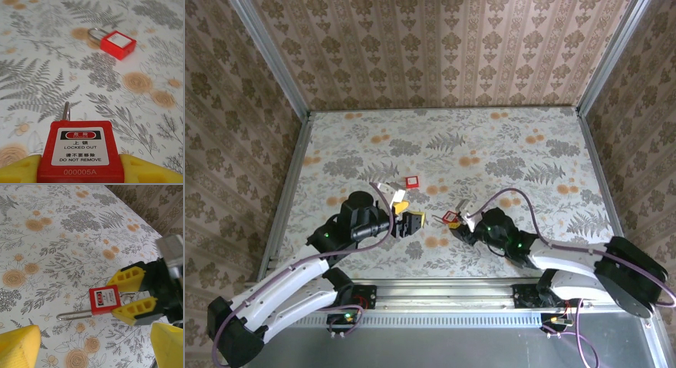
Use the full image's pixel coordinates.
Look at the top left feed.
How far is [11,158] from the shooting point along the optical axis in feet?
0.591

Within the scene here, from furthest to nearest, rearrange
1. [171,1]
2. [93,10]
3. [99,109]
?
1. [171,1]
2. [93,10]
3. [99,109]

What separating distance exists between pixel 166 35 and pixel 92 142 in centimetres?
31.6

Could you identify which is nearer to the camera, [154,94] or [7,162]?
[7,162]

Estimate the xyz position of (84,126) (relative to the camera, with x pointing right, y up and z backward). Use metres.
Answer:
(-0.004, -0.021, -0.107)

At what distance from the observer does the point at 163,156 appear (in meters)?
0.194

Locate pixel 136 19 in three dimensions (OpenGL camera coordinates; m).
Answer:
(0.093, 0.148, -0.378)

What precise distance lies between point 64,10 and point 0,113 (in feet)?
0.904

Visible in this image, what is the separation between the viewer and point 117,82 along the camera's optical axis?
0.857 feet

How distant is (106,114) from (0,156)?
13.0 centimetres

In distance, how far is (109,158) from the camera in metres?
0.083

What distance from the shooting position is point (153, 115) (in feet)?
0.745

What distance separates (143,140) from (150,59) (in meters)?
0.147

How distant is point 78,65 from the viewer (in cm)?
28.0

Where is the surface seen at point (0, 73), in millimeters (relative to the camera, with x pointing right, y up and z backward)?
(-137, 27, -259)

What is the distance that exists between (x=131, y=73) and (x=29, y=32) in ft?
0.670

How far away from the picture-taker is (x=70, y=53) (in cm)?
29.7

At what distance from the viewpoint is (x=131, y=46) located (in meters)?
0.288

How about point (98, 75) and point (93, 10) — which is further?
point (93, 10)

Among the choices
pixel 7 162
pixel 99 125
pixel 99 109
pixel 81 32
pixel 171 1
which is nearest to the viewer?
pixel 99 125

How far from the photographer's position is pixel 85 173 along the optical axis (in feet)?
0.246

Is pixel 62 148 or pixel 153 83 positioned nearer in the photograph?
pixel 62 148
